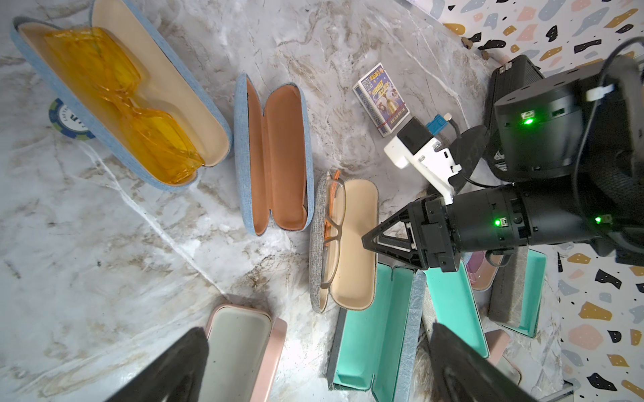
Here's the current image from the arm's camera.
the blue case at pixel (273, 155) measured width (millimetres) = 79
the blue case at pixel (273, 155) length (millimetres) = 147
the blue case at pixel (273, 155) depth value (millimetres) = 271
